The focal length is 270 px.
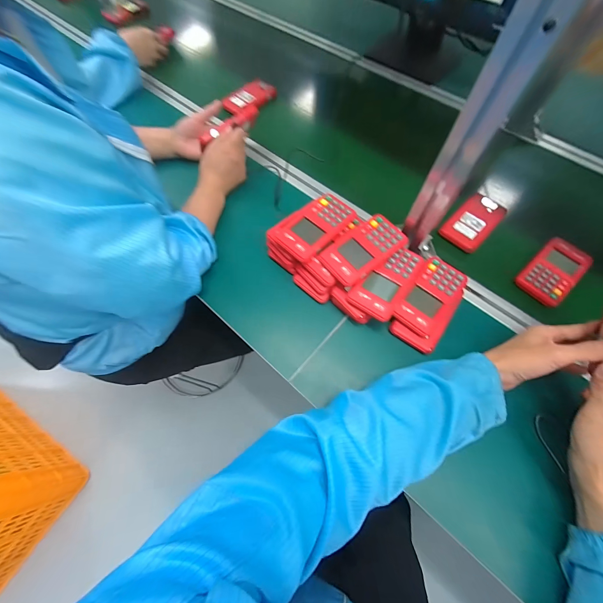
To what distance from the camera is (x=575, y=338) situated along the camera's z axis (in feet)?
1.18

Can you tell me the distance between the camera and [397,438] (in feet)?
1.01

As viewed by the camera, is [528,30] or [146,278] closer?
[528,30]

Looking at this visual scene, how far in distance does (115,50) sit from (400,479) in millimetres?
976

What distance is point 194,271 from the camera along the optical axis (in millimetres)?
419

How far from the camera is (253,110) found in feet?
1.75

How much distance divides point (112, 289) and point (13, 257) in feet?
0.30

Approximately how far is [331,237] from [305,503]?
0.35 m

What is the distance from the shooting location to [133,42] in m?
0.65

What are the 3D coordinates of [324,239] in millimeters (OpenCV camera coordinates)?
(36, -97, 431)

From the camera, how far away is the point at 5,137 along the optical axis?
0.22 m

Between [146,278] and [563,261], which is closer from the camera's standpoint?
[146,278]

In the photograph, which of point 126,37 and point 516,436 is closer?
point 516,436

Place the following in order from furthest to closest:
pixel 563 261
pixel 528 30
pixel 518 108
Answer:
1. pixel 518 108
2. pixel 563 261
3. pixel 528 30

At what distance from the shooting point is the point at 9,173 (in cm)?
23.1

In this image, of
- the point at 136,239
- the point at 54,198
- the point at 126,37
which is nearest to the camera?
the point at 54,198

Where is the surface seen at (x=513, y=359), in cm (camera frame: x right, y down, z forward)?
(26.9, 7.5, 35.1)

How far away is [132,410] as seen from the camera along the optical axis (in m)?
1.09

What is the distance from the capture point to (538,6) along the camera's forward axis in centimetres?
20.3

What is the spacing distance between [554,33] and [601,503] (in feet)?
1.46

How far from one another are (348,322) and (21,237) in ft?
1.34

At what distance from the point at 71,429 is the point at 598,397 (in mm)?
1927

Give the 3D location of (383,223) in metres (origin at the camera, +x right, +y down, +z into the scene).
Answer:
(0.128, -0.122, 0.432)
